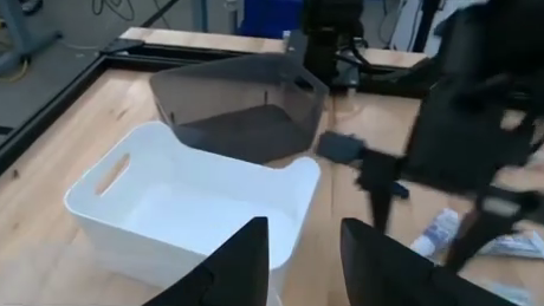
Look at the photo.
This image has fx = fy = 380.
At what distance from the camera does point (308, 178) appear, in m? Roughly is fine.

0.36

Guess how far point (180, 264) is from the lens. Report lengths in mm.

283

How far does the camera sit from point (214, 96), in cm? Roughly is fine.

54

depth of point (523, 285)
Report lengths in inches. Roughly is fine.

14

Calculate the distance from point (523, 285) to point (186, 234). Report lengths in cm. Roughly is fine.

33

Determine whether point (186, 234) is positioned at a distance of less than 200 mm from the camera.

No

